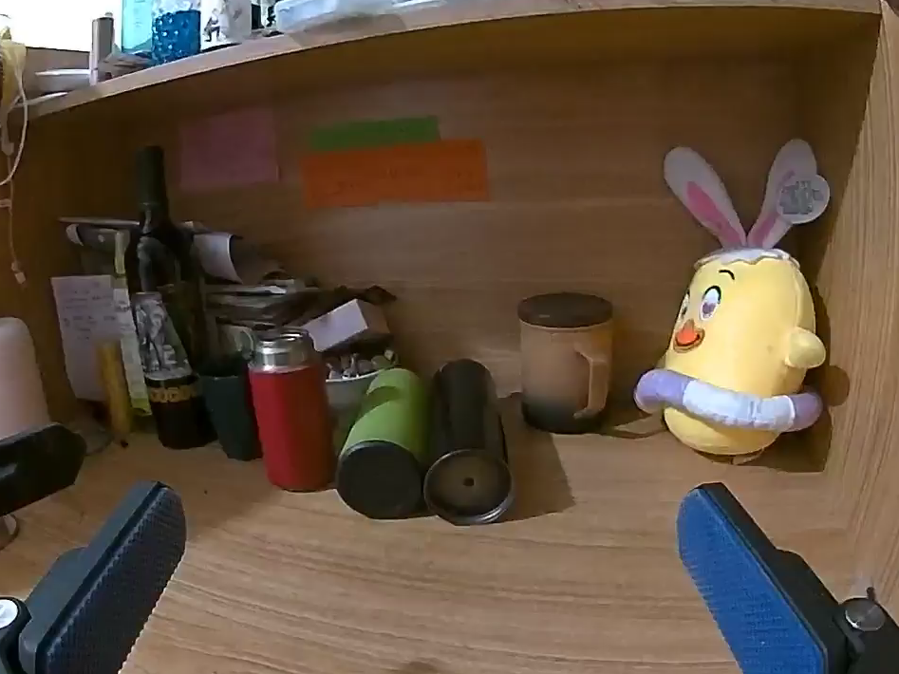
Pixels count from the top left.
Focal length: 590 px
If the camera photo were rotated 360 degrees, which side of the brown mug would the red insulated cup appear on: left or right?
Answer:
Left
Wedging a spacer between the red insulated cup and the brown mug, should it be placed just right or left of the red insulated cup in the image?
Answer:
Right
